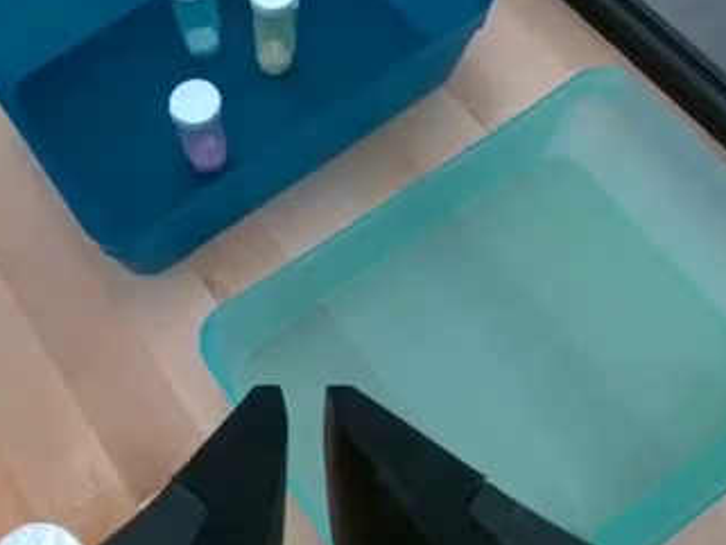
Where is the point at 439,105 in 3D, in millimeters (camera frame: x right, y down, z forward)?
(44, -101, 457)

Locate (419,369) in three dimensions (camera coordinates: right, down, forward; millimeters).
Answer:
(28, 51, 389)

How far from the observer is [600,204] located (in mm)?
434

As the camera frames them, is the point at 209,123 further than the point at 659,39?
No

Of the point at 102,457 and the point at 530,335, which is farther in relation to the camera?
the point at 530,335

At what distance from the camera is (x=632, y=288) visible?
0.417m

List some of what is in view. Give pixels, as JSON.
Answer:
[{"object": "blue bin", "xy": [143, 211]}]

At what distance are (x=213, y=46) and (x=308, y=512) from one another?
0.926ft

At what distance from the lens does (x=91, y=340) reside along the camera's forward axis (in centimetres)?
38.0

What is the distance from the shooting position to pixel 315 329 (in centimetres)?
39.2

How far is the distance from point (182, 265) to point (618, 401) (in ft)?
0.784

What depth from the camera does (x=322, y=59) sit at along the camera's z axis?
0.462m

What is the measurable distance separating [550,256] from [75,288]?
0.861 ft

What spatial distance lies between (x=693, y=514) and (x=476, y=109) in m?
0.248

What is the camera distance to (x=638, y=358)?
40.2cm

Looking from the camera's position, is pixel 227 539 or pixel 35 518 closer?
pixel 227 539

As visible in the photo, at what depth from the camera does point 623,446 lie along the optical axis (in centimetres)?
38.4

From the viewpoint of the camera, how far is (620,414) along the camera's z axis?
39.0 cm
